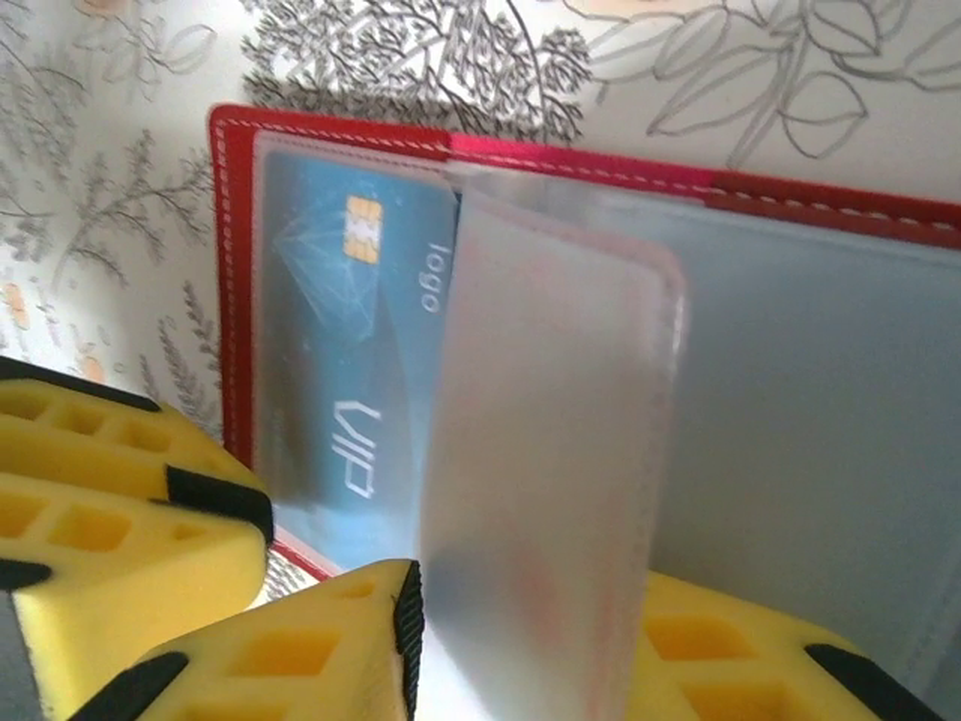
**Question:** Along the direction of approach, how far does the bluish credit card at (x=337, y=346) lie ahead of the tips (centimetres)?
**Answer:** 3.6 centimetres

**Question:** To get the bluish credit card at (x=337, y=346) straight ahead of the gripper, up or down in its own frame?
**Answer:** up

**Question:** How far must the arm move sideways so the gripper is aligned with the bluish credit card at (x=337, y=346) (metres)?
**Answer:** 0.030 metres to the left

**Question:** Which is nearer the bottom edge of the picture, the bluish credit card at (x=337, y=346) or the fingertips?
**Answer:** the fingertips

